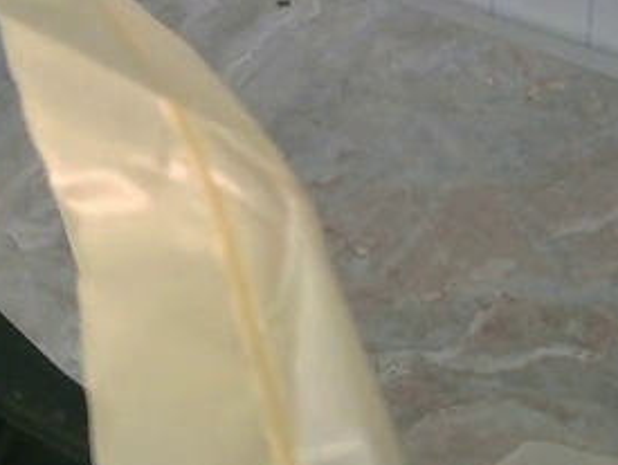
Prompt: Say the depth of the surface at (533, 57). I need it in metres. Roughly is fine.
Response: ~0.65 m

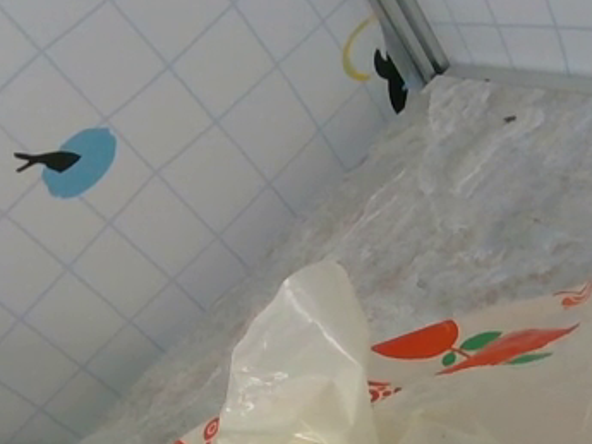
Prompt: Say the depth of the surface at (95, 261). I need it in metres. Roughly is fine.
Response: ~0.70 m

